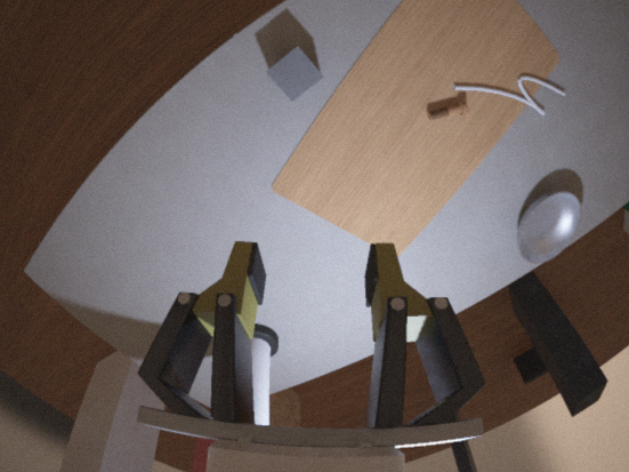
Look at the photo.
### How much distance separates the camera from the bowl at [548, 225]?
473mm from the camera.

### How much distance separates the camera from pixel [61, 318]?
1708mm from the camera.

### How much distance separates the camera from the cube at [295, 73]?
301mm from the camera.

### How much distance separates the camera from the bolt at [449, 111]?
353mm from the camera.

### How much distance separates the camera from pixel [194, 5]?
885mm from the camera.

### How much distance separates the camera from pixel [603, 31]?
282mm from the camera.

